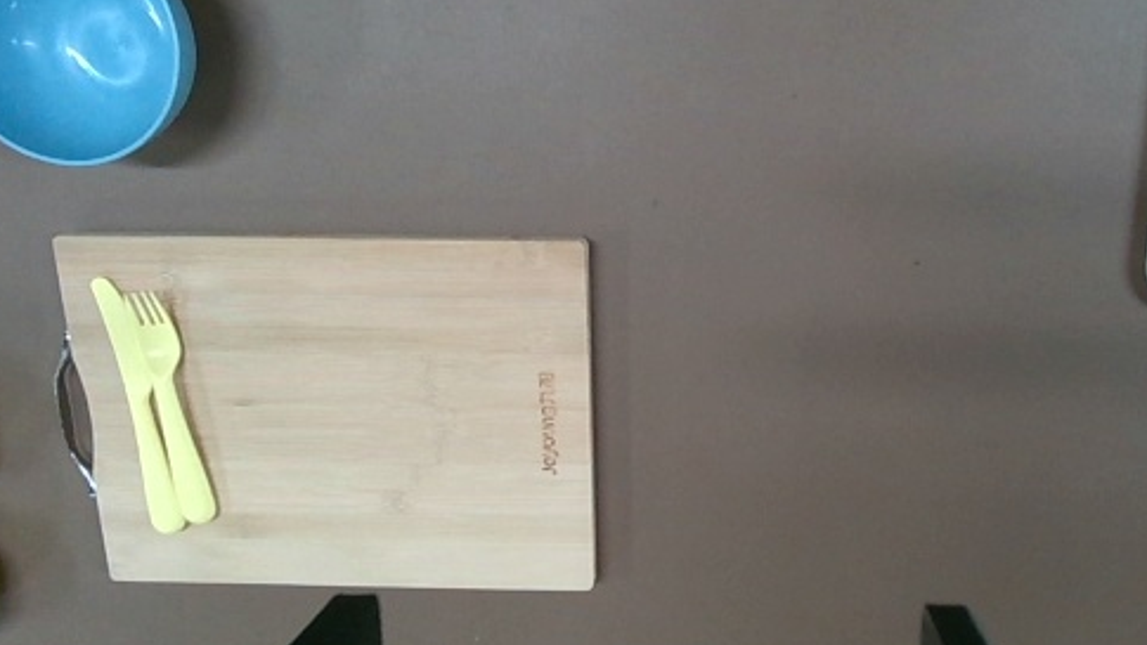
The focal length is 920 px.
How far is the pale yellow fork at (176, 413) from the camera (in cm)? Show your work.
Actual size ≈ 15.4 cm
Opposite edges: (146, 292), (204, 521)
Size in the image = √((204 − 146)² + (521 − 292)²) = 236 px
Depth = focal length × actual size / size in the image = 920 × 15.4 / 236 = 60.0 cm
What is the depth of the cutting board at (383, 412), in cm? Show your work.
Actual size ≈ 32.5 cm
Opposite edges: (88, 409), (590, 415)
Size in the image = √((590 − 88)² + (415 − 409)²) = 502 px
Depth = focal length × actual size / size in the image = 920 × 32.5 / 502 = 59.6 cm
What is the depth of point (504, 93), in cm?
54.9
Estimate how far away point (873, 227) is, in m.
0.570
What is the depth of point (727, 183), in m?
0.563
